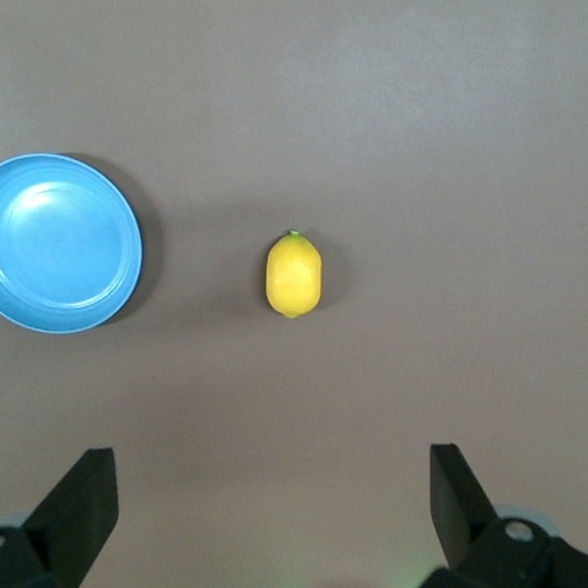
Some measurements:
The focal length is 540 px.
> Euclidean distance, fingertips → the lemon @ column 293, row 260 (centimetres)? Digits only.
38.6
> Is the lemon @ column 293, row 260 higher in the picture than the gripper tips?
yes
